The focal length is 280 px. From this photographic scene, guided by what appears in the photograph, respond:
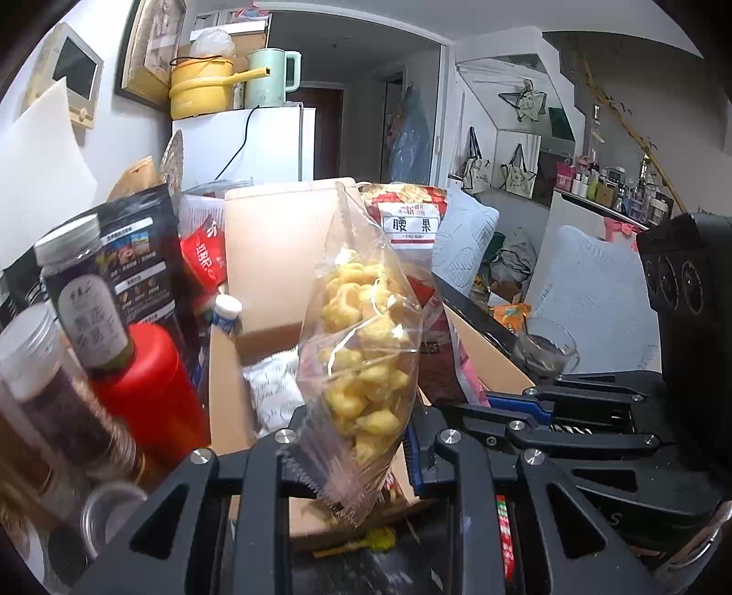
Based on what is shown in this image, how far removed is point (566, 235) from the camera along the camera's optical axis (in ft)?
2.048

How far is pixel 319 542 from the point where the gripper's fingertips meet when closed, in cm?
16.4

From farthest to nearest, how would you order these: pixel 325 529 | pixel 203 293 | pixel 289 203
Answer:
1. pixel 289 203
2. pixel 203 293
3. pixel 325 529

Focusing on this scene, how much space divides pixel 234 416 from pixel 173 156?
57.4 cm

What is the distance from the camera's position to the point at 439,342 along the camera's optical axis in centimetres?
12.4

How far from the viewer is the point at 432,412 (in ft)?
0.318

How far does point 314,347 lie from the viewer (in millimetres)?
80

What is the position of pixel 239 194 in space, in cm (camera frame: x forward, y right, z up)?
(39.5, -20.3, 18.6)

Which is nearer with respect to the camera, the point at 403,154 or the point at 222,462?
the point at 222,462

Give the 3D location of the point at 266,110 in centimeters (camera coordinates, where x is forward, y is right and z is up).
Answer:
(72.8, -33.0, 67.1)

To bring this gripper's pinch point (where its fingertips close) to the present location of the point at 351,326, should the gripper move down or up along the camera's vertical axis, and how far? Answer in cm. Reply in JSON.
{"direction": "up", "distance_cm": 3.0}

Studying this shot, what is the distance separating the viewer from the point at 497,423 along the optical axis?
0.357 feet

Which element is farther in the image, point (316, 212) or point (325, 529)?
point (316, 212)

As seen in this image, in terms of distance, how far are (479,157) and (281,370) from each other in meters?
2.254

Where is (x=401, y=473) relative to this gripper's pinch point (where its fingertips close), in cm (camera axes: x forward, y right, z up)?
(13.4, 4.0, -14.2)

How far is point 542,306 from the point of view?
693 millimetres

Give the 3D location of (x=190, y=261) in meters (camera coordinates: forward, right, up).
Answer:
(0.294, -0.213, 0.060)

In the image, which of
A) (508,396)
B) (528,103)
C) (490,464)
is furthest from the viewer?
(528,103)

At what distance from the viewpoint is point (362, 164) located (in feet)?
10.326

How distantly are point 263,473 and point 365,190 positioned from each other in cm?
49.4

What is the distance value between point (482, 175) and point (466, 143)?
295mm

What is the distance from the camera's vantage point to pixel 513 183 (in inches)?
82.11

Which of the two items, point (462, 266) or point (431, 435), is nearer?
point (431, 435)

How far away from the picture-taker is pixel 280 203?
40.7 centimetres

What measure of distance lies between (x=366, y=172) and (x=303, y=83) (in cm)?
155.1

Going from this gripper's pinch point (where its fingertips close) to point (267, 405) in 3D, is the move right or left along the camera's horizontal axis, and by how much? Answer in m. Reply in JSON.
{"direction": "left", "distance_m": 0.099}
